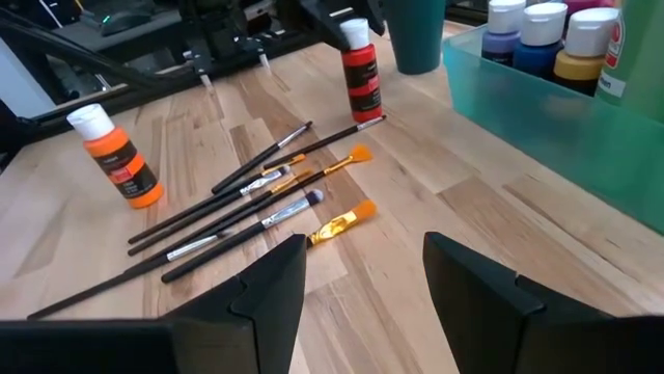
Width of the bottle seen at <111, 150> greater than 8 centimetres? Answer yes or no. no
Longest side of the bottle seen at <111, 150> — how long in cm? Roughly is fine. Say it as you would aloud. ten centimetres
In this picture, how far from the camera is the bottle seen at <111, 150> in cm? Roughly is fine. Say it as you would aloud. twenty-nine centimetres
